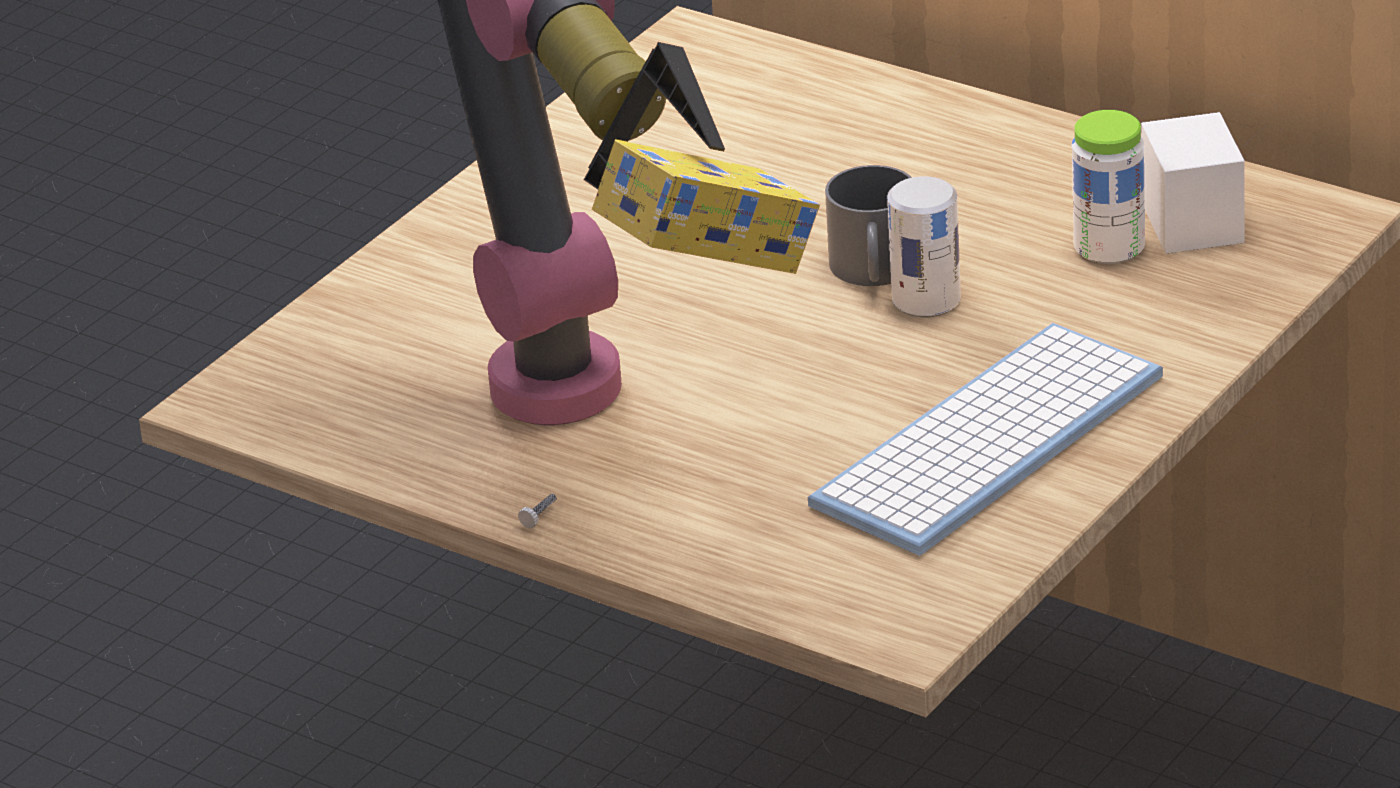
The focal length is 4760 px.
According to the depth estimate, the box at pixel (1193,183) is 4.6 m from the camera.
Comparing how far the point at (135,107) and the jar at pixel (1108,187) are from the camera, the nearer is the jar at pixel (1108,187).
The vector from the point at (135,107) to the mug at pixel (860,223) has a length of 2.0 m.
